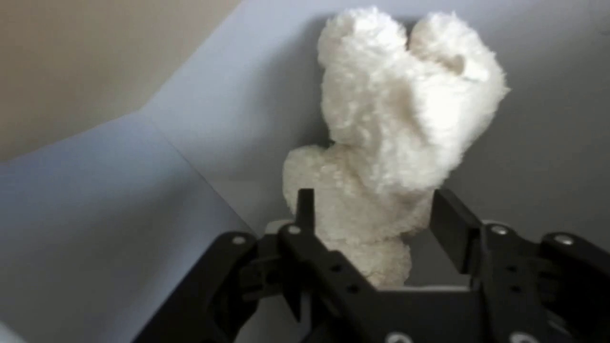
Using depth, how far is the point at (9, 282) from the point at (277, 135), in centimetres? Return JSON. -> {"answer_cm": 16.4}
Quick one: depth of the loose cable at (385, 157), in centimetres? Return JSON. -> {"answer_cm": null}
Locate the white fluffy toy with one point. Return JSON. -> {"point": [385, 123]}
